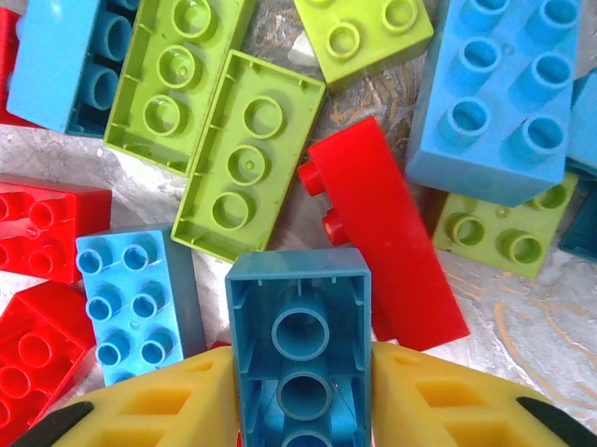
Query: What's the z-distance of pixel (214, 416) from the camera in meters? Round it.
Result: 0.07 m.
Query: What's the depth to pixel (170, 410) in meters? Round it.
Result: 0.07 m.
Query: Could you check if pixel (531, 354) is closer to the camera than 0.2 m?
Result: Yes.
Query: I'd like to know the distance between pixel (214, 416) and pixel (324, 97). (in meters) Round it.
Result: 0.09 m.
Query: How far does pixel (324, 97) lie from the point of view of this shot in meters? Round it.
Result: 0.11 m.
